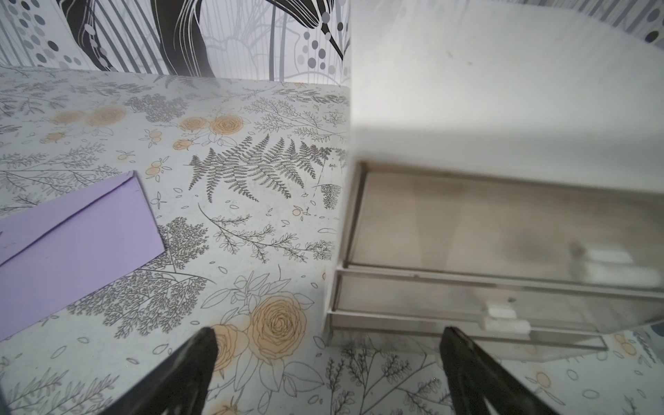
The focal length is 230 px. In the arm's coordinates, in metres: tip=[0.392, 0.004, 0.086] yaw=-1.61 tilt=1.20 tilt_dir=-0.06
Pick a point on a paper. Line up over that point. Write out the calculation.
Paper: pixel (74, 242)
Going straight down, the gripper lands at: (321, 373)
Gap right in the image ≈ -0.201 m
Gap up in the image ≈ 0.077 m
Image right, in the arm's axes = (cos(yaw), sin(yaw)) = (cos(-1.61), sin(-1.61)) = (-0.039, -0.999)
Image up, in the arm's axes = (-sin(yaw), cos(yaw)) = (0.999, -0.039)
Move = gap right × image right + gap up × image up = -0.201 × (-0.039, -0.999) + 0.077 × (0.999, -0.039) = (0.085, 0.198) m
New position = tip + move = (0.392, 0.004) + (0.085, 0.198) = (0.477, 0.202) m
Distance to move = √(0.085² + 0.198²) = 0.215 m
Lined up to begin with (within 0.02 m)? 0.215 ≥ 0.02, so no
